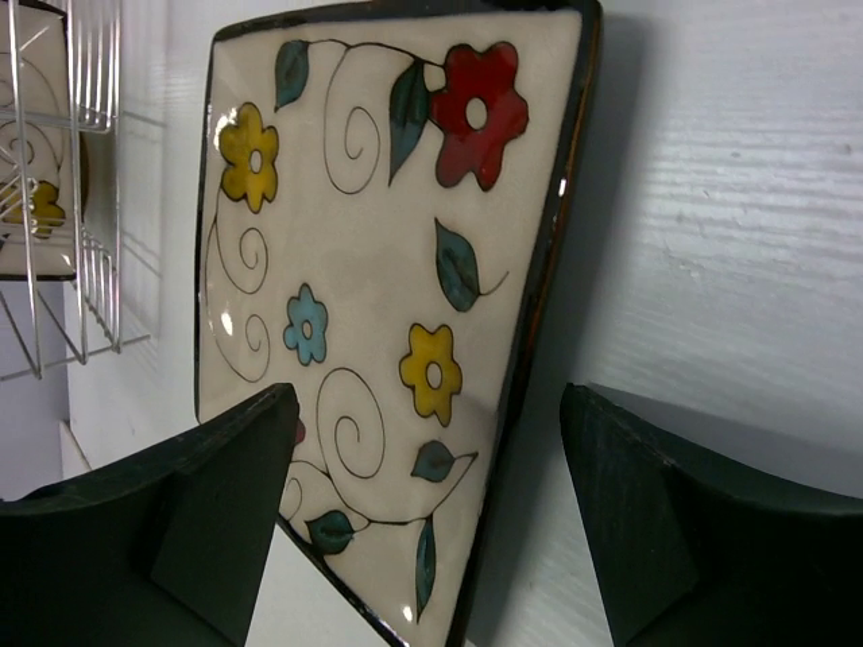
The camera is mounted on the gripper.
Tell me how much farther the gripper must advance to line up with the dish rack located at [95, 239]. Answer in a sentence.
The forward offset of the dish rack located at [95, 239] from the gripper's fingertips along the gripper's axis is 0.272 m.
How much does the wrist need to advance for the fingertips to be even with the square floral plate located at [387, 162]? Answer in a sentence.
The approach-axis offset between the TCP and the square floral plate located at [387, 162] is 0.075 m.
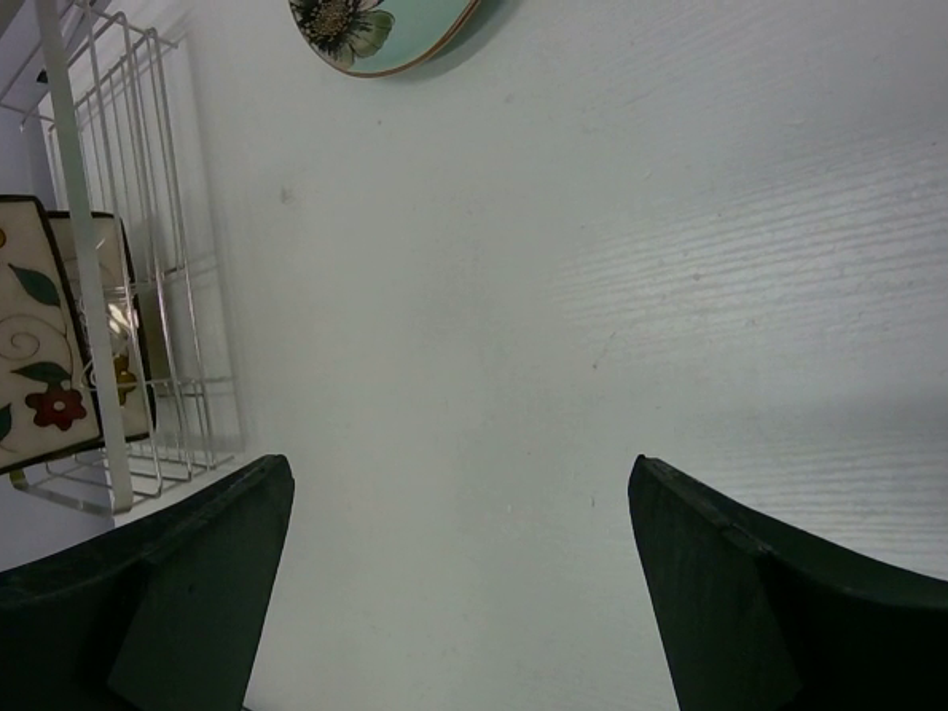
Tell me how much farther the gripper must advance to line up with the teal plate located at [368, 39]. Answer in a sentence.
The forward offset of the teal plate located at [368, 39] from the gripper's fingertips along the gripper's axis is 0.299 m.
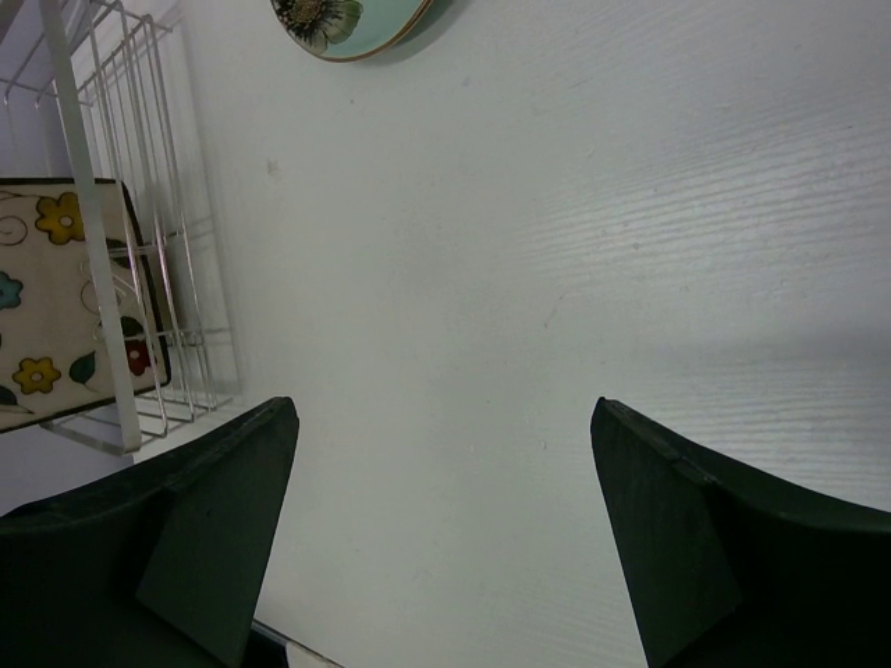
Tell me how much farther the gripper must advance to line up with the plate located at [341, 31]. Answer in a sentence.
The forward offset of the plate located at [341, 31] from the gripper's fingertips along the gripper's axis is 0.283 m.
